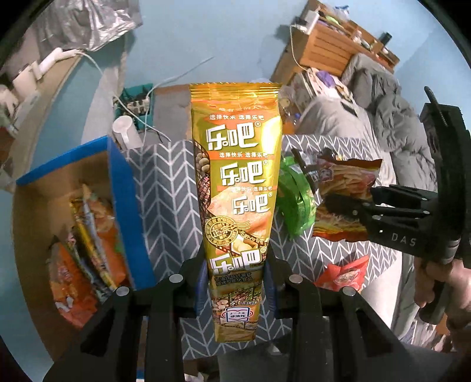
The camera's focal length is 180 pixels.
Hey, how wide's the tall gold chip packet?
36 mm
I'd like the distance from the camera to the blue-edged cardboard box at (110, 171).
163 mm
